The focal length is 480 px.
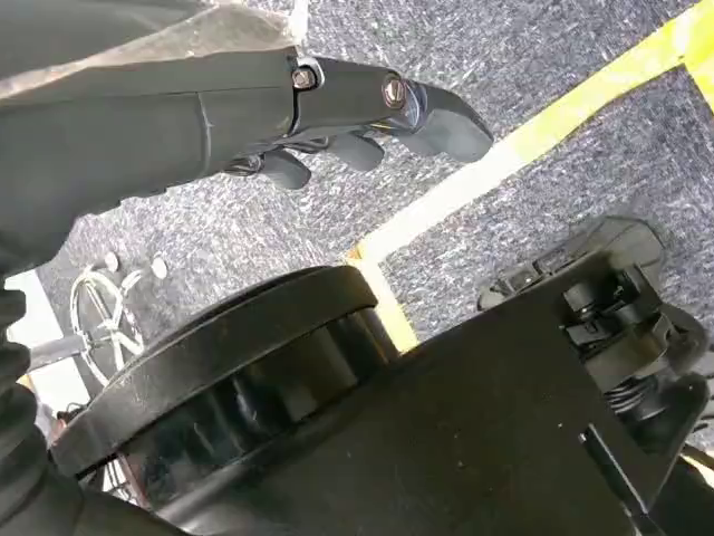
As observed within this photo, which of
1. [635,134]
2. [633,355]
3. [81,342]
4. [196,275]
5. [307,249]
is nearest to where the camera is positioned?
[633,355]

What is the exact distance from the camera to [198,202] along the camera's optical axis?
3.378 feet

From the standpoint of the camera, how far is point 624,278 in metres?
0.22

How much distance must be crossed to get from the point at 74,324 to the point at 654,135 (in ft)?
5.14

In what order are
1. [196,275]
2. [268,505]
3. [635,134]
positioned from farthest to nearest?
[196,275], [635,134], [268,505]

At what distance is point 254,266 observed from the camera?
962 mm

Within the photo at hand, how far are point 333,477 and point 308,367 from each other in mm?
33

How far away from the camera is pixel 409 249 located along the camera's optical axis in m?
0.75

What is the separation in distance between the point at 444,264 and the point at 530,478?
0.57 meters

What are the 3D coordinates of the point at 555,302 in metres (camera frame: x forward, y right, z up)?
(0.200, 0.083, -0.014)

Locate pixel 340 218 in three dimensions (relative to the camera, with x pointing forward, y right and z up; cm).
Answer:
(81.1, -2.7, 8.4)

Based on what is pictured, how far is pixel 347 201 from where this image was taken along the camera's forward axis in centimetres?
79.7

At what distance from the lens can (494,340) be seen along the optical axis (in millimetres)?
171

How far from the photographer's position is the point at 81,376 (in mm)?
1497

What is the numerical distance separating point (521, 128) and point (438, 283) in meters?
0.25

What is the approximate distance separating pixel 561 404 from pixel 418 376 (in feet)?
0.20

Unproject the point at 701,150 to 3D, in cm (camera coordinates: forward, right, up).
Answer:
(51.4, 37.3, 12.8)

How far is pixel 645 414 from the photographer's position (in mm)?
207

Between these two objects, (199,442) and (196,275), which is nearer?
(199,442)

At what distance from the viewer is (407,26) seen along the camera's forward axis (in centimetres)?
67.7

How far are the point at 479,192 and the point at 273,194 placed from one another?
0.40 m

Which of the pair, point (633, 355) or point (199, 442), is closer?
point (199, 442)

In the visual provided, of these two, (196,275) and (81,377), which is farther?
(81,377)
